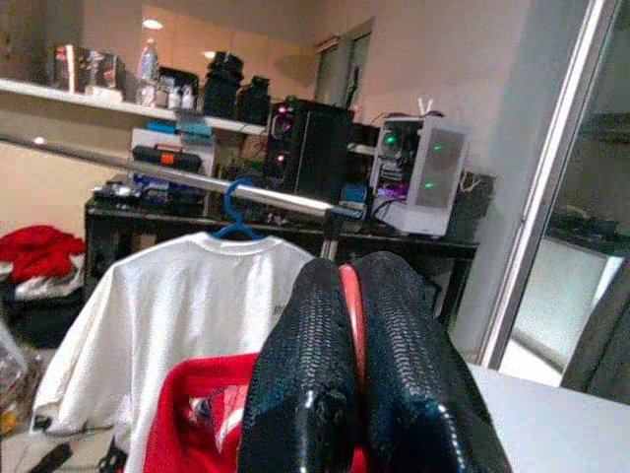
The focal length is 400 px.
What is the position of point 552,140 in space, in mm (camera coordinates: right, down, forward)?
(983, -370, 1611)

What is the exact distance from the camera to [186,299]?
1.987 feet

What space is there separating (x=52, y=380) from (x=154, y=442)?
38.9cm

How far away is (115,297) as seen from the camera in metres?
0.557

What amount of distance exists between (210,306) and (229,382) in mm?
360

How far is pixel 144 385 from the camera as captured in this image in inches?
23.50

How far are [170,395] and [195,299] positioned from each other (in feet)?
1.163

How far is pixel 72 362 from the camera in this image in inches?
21.33

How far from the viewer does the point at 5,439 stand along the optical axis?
3.705 ft

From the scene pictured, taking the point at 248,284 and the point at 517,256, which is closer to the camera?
the point at 248,284

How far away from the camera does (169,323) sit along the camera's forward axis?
0.597 metres

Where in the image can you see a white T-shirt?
[188,306]

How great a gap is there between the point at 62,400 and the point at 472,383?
0.648 meters

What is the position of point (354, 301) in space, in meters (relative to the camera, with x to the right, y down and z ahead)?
(0.008, 0.014, 0.077)

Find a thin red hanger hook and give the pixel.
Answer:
[351, 297]

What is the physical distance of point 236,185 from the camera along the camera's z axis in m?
0.616

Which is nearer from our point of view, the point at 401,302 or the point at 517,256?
the point at 401,302

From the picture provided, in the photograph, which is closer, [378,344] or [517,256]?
[378,344]

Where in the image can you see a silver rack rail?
(178, 176)

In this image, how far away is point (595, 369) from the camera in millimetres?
1251
